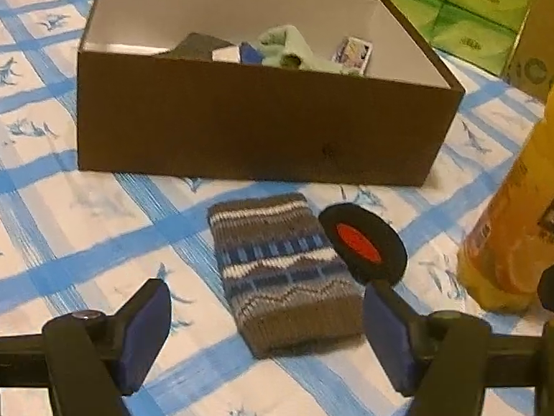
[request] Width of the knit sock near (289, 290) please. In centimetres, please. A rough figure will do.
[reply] 9
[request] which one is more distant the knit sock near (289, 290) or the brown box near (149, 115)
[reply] brown box
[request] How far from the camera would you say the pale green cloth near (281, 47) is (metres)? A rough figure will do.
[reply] 0.59
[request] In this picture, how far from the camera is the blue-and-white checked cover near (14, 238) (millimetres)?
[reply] 378
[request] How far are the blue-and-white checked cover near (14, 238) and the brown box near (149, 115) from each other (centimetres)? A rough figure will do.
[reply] 15
